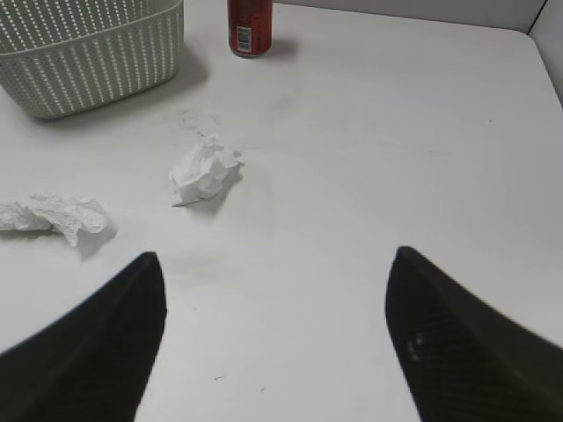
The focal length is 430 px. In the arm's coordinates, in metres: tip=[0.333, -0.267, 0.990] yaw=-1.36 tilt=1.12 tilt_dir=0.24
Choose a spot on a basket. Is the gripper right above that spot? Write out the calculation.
Basket: at (89, 66)
Going straight down, the gripper lands: below the picture
Error right in the picture ≈ -0.185 m
Error up in the picture ≈ 0.310 m
Picture right, in the arm's axes = (cos(yaw), sin(yaw)) = (cos(-1.36), sin(-1.36)) = (0.209, -0.978)
Picture up, in the arm's axes = (-sin(yaw), cos(yaw)) = (0.978, 0.209)
Move = error right × picture right + error up × picture up = -0.185 × (0.209, -0.978) + 0.310 × (0.978, 0.209) = (0.265, 0.246) m
New position = tip + move = (0.333, -0.267) + (0.265, 0.246) = (0.598, -0.021) m
Length of the move = √(0.265² + 0.246²) = 0.362 m
Lined up (within 0.02 m)? 0.362 ≥ 0.02, so no
